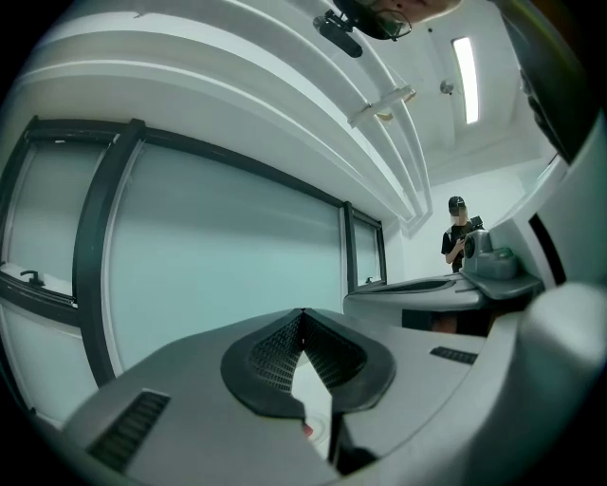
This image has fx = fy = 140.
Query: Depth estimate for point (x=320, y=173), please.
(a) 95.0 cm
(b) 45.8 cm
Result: (a) 95.0 cm
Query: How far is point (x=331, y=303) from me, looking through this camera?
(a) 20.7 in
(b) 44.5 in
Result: (b) 44.5 in
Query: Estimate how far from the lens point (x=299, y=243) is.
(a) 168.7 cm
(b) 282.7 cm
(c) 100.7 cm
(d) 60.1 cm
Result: (c) 100.7 cm
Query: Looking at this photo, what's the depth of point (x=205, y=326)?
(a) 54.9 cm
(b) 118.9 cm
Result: (a) 54.9 cm
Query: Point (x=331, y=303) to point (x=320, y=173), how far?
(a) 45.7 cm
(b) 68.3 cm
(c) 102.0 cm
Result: (c) 102.0 cm
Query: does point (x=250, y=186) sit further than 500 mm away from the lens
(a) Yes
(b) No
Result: (a) Yes
